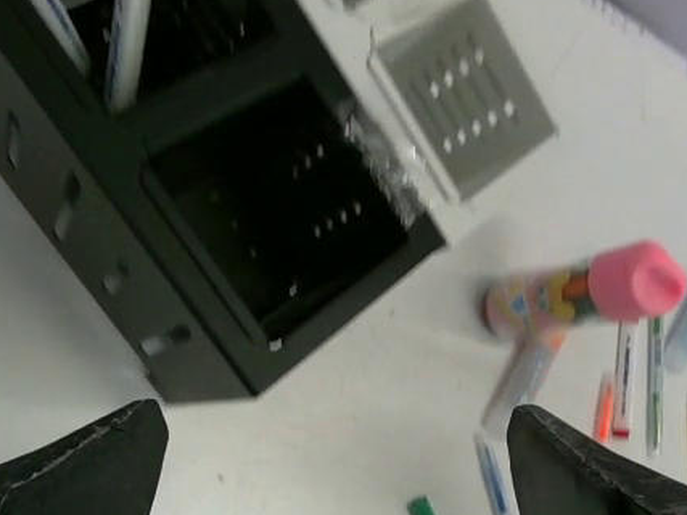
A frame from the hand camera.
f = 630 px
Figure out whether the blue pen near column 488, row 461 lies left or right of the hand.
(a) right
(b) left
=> a
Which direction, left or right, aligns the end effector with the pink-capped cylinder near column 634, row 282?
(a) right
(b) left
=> a
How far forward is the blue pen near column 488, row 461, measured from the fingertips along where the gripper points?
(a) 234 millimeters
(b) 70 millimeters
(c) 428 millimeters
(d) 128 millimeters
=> d
